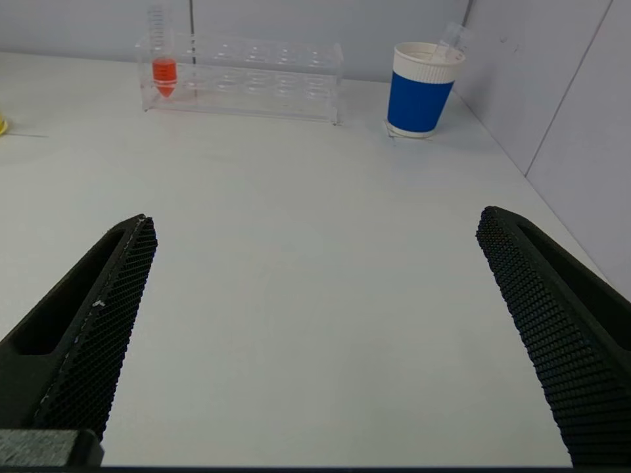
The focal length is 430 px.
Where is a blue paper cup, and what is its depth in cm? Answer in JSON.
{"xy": [422, 76], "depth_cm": 45.6}
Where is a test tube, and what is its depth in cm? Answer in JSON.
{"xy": [165, 67], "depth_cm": 49.9}
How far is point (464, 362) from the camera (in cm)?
26.0
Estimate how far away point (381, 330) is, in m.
0.275
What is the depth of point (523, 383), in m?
0.252
